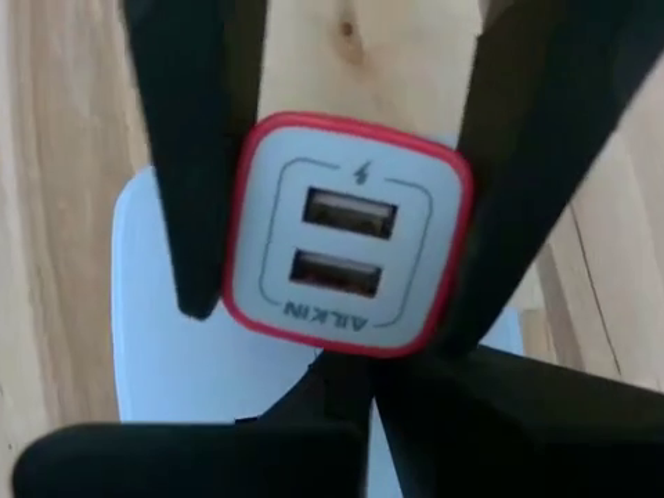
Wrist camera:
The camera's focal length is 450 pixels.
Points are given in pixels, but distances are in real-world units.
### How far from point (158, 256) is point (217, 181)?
10.2 centimetres

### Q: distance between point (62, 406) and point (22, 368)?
1.8 centimetres

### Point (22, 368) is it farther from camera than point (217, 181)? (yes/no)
yes

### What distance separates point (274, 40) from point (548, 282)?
13.0 centimetres

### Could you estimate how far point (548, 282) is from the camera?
15.7 centimetres

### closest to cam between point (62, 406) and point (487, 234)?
point (487, 234)

